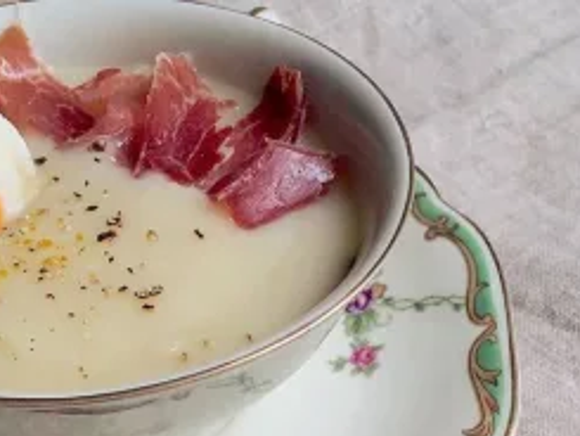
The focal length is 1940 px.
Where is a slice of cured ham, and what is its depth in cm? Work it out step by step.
Pixel: (181, 124)
Edge pixels: (176, 55), (183, 183)
Size in the image = √((183 - 176)² + (183 - 55)²) = 128 px
True size ≈ 2.6 cm
Distance from the camera = focal length · true size / size in the image = 1940 · 2.6 / 128 = 39.4 cm
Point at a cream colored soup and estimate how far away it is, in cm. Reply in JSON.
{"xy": [91, 283], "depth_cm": 35.6}
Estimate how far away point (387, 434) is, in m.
0.354
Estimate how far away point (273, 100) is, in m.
0.391
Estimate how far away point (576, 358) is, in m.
0.390
